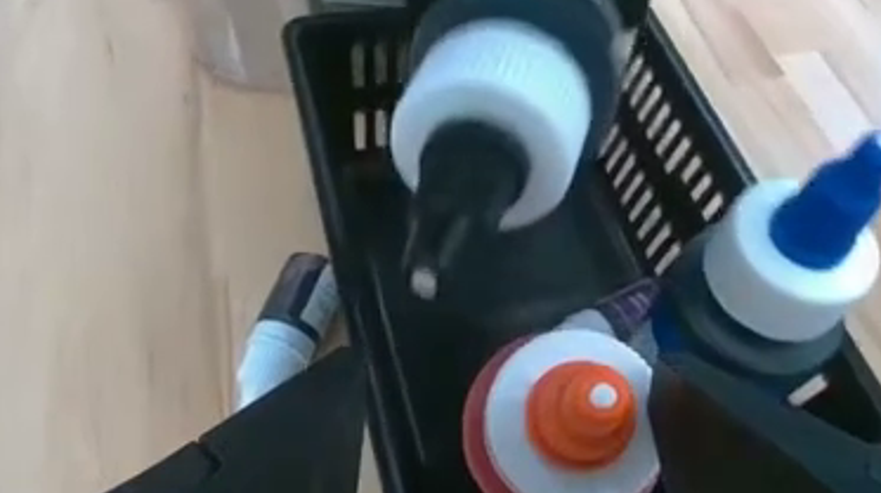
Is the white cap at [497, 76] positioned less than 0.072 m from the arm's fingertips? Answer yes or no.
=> Yes.
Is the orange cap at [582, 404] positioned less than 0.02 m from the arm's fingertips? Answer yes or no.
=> Yes.
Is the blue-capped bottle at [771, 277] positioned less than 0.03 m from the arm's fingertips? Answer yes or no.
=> No.
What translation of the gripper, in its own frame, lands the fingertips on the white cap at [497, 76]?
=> Left: 0.004 m, up: 0.040 m and forward: 0.013 m.
